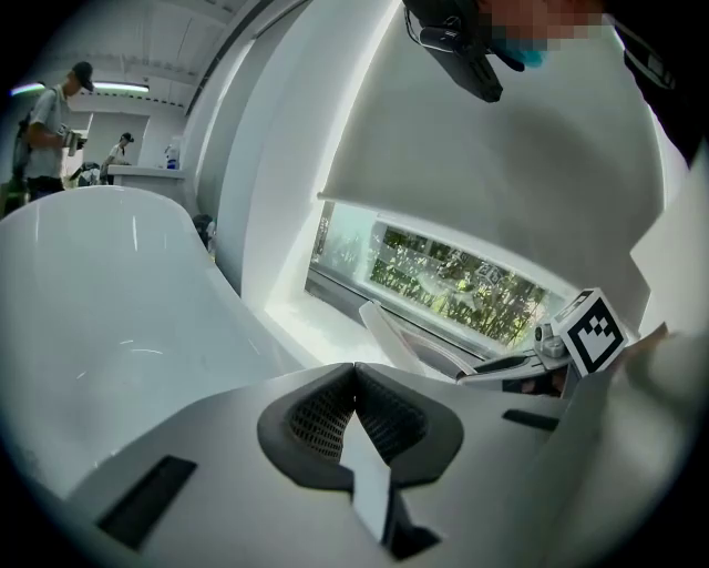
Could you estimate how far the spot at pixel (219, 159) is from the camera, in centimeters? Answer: 88.4 centimeters
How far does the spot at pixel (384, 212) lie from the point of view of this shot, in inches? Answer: 12.6 inches
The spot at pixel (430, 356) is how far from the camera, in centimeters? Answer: 39.9 centimeters
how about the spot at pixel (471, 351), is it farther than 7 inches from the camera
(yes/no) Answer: yes
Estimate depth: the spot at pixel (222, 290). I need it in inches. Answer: 9.5 inches
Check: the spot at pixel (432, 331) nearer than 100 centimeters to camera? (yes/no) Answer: yes
